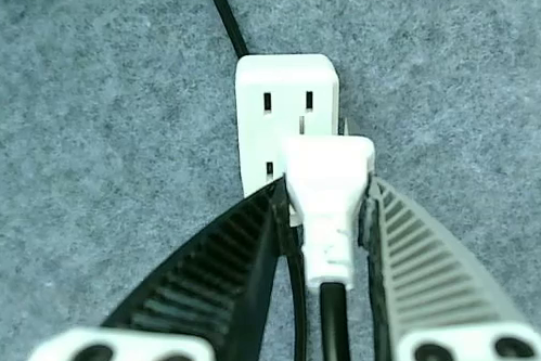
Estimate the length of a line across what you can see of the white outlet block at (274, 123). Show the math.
Real size: about 3.0 cm
Edges: (238, 126), (337, 119)
Size in the image = sqrt((337 - 238)^2 + (126 - 119)^2) = 99 px
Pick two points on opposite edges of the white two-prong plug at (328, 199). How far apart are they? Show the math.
Real size: about 3.8 cm
Edges: (328, 136), (328, 282)
Size in the image = 282 - 136 = 146 px
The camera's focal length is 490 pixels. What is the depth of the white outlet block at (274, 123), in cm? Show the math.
Depth = focal length * real size / size in the image = 490 * 3.0 / 99 = 14.8 cm
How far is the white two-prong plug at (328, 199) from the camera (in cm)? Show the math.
Depth = focal length * real size / size in the image = 490 * 3.8 / 146 = 12.8 cm
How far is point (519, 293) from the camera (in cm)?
17.8
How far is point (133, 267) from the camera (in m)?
0.18
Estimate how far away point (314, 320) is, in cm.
18.7
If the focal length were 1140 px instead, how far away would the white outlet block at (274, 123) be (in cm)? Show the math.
Depth = focal length * real size / size in the image = 1140 * 3.0 / 99 = 34.5 cm
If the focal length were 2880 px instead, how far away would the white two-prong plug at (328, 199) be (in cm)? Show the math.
Depth = focal length * real size / size in the image = 2880 * 3.8 / 146 = 75.0 cm
